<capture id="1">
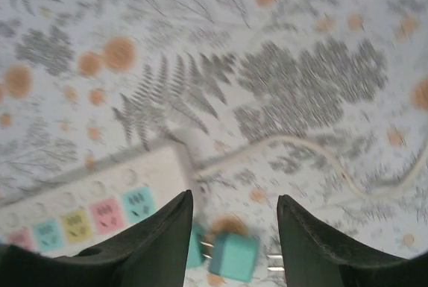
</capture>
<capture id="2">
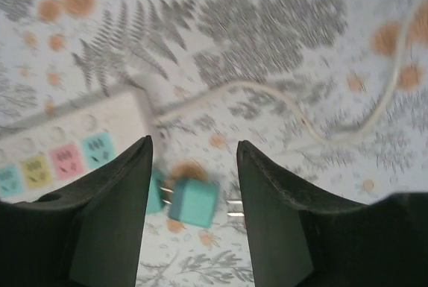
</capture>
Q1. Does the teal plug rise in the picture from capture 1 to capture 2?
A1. Yes.

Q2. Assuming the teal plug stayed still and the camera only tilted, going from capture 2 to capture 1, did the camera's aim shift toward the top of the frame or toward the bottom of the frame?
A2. Toward the top of the frame.

